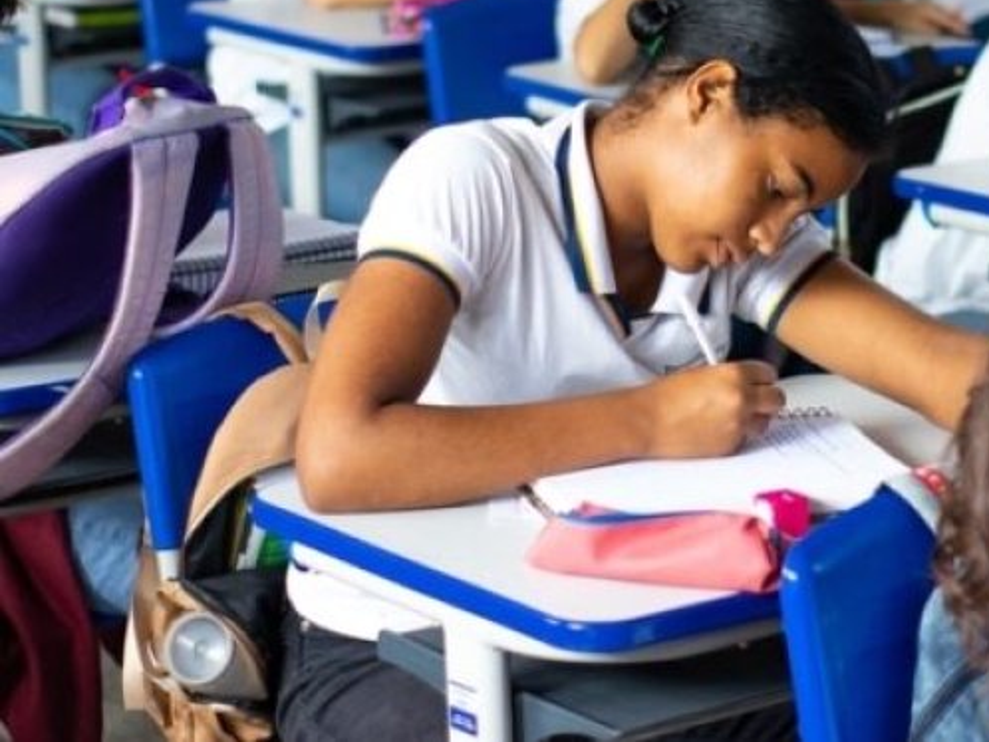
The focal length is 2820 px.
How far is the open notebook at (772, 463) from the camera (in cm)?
211.1
